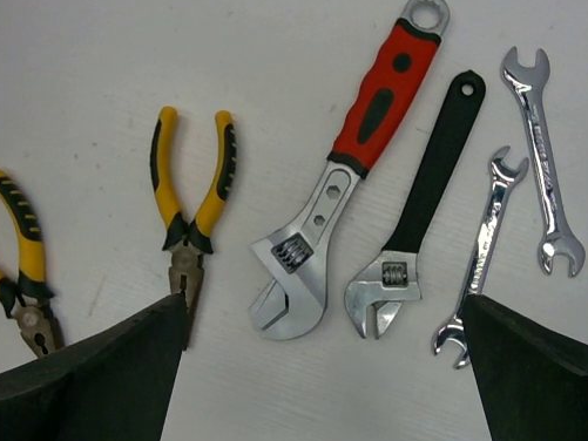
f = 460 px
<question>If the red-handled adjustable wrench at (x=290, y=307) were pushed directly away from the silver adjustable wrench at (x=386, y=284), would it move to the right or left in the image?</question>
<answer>Left</answer>
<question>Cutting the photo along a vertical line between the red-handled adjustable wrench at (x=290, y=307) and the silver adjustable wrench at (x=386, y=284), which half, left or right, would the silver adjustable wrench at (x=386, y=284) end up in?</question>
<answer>Right</answer>
